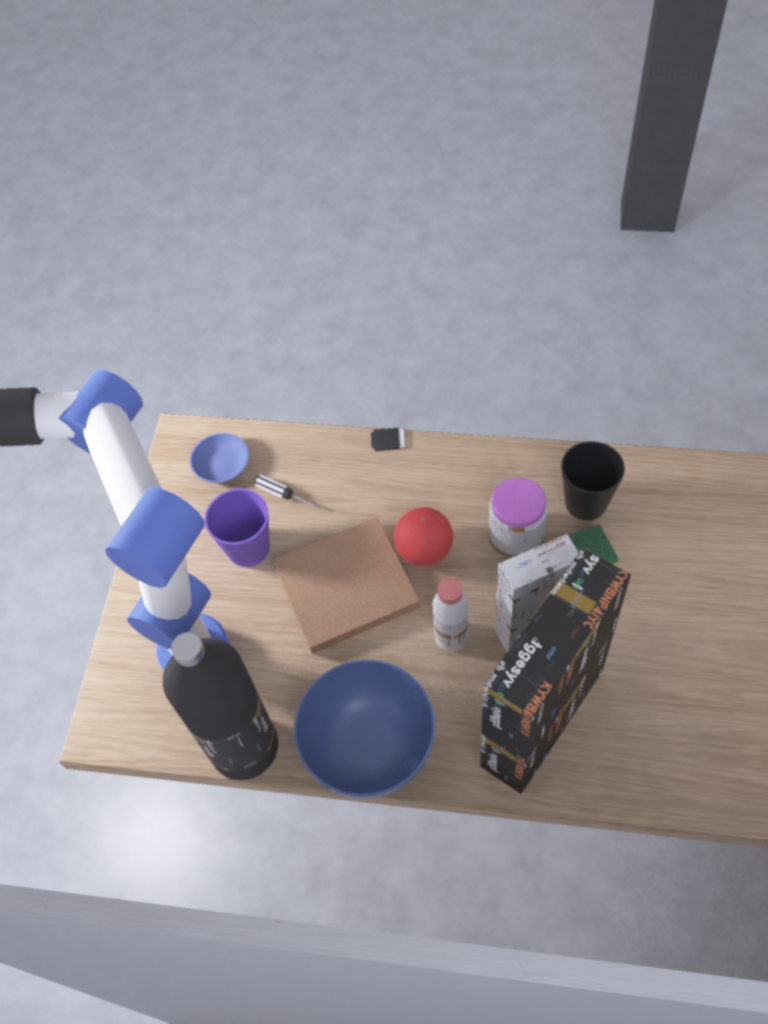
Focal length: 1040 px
Question: The bottle at column 220, row 706 further away than pixel column 321, row 636? Yes or no?
Answer: No.

Question: how far apart the bowl at column 364, row 728 and pixel column 458, row 221
Answer in a sentence.
Answer: The bowl at column 364, row 728 and pixel column 458, row 221 are 1.95 meters apart.

Question: Could you estimate how far the bowl at column 364, row 728 is from the camera? Answer in a sentence.
Answer: Looking through the camera, the bowl at column 364, row 728 is about 1.30 meters away.

